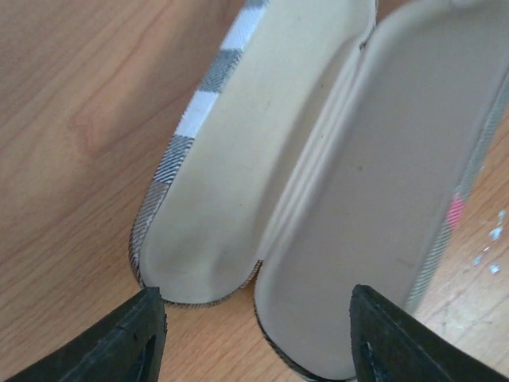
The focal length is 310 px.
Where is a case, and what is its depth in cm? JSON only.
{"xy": [320, 165], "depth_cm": 14.2}
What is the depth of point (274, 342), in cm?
11.8
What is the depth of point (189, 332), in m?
0.14
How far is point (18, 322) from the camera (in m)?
0.14
